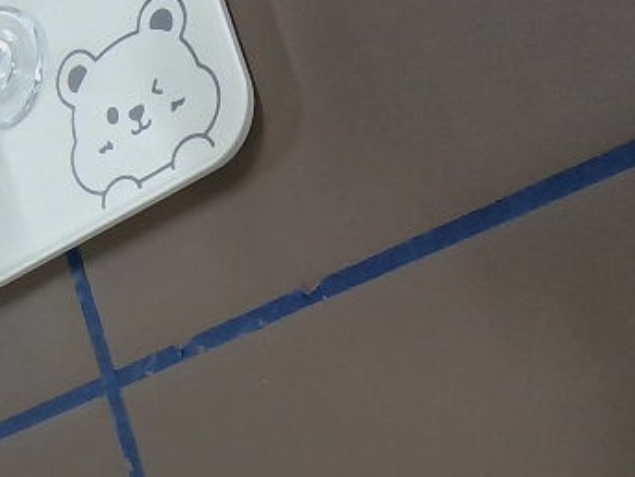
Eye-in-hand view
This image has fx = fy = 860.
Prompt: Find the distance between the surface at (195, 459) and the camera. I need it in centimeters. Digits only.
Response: 42.9

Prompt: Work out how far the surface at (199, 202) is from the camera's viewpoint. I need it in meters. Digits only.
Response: 0.436

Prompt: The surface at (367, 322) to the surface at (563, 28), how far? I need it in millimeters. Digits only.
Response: 150

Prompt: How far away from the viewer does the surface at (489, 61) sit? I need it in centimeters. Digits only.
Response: 36.6

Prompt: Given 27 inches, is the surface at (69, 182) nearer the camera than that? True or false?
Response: True

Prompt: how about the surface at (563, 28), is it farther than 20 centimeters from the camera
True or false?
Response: True

